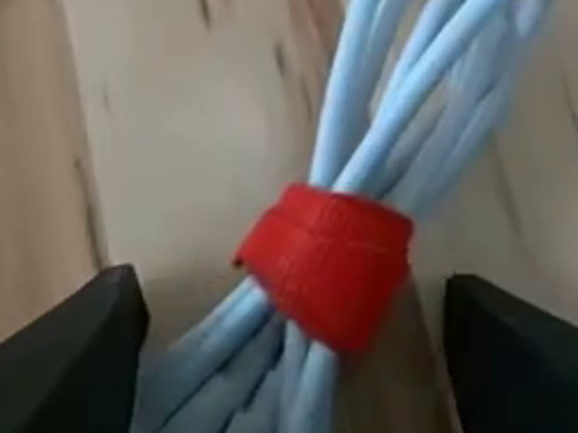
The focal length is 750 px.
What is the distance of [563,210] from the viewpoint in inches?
4.35

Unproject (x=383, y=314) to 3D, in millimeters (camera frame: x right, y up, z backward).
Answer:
(12, -12, -95)

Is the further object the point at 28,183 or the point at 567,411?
the point at 28,183

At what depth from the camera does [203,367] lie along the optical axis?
97 millimetres

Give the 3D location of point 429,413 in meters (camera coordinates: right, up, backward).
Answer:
(0.019, -0.027, -0.106)

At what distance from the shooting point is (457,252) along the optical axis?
10.9cm

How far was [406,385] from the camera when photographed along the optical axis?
4.17 inches

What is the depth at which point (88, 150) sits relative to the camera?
109 mm

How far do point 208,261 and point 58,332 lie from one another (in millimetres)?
29

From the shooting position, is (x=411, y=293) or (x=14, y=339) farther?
(x=411, y=293)

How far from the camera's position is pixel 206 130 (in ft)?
0.36

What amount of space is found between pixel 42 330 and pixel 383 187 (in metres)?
0.05

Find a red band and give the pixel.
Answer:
(330, 261)

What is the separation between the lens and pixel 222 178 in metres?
0.11

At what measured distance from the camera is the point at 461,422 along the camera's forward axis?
0.336ft

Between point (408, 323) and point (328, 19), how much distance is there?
4.6 centimetres

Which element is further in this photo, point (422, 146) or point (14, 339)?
point (422, 146)
